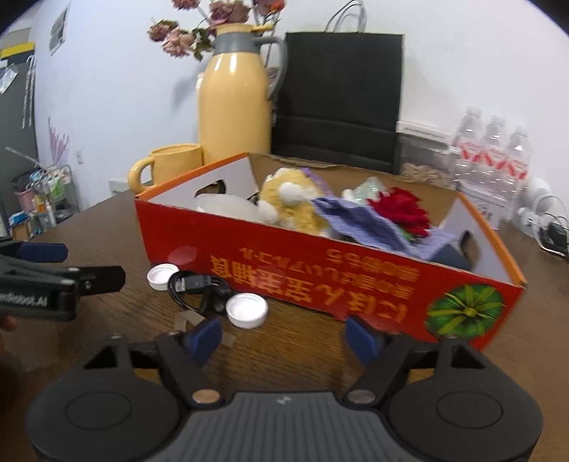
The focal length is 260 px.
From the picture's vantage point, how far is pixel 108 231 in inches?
12.11

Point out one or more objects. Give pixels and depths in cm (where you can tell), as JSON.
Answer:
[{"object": "yellow plush toy", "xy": [288, 206], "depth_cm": 21.8}, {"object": "red cardboard box", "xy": [320, 281], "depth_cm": 18.0}, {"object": "purple cloth", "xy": [359, 224], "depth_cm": 18.3}, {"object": "coiled black cable", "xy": [196, 288]}]

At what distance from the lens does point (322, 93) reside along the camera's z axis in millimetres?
452

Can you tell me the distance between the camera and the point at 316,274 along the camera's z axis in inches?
6.99

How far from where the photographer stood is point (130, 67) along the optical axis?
2.326 feet

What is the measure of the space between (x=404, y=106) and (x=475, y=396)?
60.9 cm

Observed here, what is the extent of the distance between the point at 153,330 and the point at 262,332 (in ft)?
0.276

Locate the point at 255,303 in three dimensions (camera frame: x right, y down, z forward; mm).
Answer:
(-22, 36, 198)

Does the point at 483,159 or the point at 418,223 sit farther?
the point at 483,159

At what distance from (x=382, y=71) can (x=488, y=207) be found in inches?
12.51

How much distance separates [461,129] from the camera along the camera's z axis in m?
0.428

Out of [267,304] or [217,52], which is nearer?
[267,304]

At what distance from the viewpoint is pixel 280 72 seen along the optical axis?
368 mm

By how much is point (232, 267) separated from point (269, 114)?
357 millimetres

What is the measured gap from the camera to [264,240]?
178mm

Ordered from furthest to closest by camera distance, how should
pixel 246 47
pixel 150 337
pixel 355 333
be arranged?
pixel 246 47
pixel 150 337
pixel 355 333

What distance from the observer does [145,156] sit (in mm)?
888

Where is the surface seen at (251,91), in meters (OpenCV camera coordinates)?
(-0.057, -0.281, 0.385)
